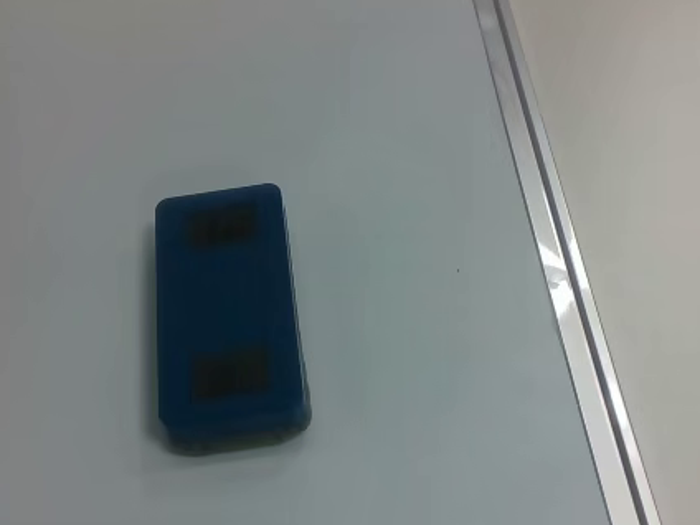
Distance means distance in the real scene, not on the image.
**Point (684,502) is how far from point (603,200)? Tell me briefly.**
Around 5.8 inches.

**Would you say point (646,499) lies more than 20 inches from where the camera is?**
no

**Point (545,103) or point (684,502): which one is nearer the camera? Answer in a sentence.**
It's point (684,502).

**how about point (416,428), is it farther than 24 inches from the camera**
no

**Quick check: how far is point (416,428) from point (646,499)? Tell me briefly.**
roughly 3.4 inches

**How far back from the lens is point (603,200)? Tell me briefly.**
17.9 inches from the camera.

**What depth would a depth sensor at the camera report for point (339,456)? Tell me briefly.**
Close to 15.0 inches.

